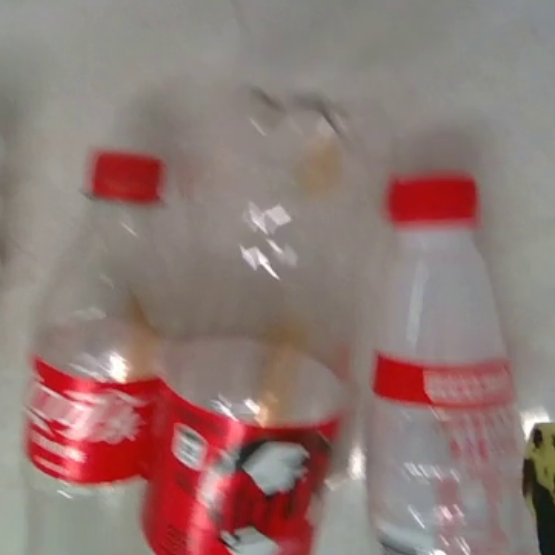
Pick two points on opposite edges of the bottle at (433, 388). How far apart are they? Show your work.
Actual size ≈ 4.5 cm
Edges: (373, 394), (513, 381)
Size in pixels = √((513 − 373)² + (394 − 381)²) = 141 px
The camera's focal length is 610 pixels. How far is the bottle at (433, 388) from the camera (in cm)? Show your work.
Depth = focal length × actual size ÷ size in pixels = 610 × 4.5 ÷ 141 = 19.5 cm
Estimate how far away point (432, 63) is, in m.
0.222
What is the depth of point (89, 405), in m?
0.228
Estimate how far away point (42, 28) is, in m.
0.286
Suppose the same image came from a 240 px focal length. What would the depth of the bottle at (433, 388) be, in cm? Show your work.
Depth = focal length × actual size ÷ size in pixels = 240 × 4.5 ÷ 141 = 7.7 cm
